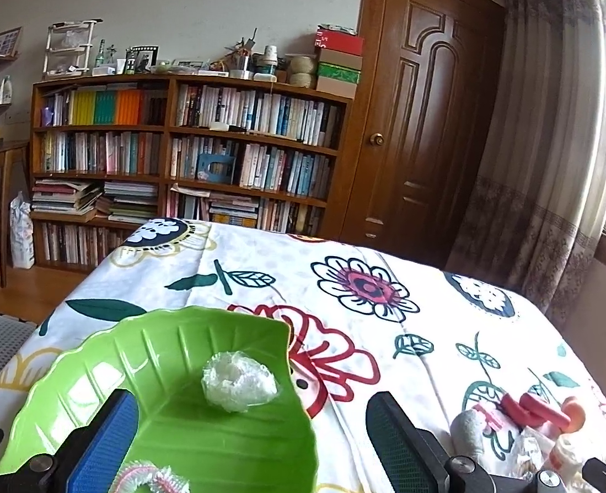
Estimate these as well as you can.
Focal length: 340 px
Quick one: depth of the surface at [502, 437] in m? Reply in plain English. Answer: The camera is 0.25 m from the surface at [502, 437].
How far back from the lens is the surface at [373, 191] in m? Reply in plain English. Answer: Roughly 1.84 m from the viewpoint.
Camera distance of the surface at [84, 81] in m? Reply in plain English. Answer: About 1.30 m.
